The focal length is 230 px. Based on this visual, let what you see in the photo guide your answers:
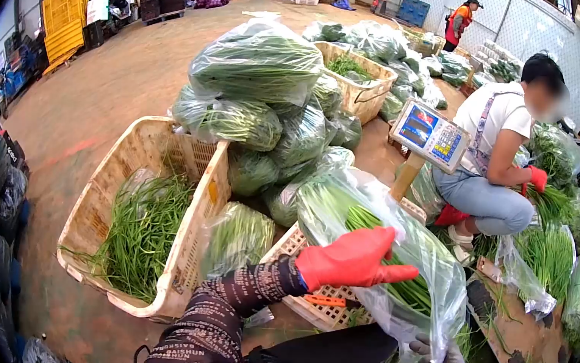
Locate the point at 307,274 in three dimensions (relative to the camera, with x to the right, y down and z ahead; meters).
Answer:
(0.021, 0.116, 0.274)

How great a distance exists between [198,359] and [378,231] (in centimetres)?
27.0

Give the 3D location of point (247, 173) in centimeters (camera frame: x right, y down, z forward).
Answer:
(-14.8, -2.6, 79.6)

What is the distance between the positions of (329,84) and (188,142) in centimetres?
61.1

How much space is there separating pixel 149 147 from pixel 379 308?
1.017 meters

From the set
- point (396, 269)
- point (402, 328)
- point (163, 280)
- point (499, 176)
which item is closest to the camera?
point (396, 269)

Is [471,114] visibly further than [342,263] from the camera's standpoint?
Yes

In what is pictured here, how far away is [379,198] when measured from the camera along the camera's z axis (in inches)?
16.75

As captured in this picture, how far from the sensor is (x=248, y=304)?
0.950 ft

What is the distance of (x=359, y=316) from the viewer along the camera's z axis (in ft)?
1.854

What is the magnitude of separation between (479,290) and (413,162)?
0.618 metres

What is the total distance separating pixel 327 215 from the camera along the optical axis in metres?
0.517

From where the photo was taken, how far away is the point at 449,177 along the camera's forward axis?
30.49 inches

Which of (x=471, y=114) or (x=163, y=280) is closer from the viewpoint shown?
(x=163, y=280)

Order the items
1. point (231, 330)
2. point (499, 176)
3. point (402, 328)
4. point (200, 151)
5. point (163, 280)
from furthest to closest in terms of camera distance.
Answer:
point (200, 151)
point (499, 176)
point (163, 280)
point (402, 328)
point (231, 330)

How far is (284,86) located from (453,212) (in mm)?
873

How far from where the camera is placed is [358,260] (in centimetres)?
27.4

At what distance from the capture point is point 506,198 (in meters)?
0.538

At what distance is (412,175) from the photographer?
0.736 m

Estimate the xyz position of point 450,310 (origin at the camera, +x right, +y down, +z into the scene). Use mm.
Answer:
(278, 234, 291)

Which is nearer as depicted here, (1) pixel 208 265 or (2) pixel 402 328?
(2) pixel 402 328

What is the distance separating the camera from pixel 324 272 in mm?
273

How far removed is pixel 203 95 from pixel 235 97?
114 mm
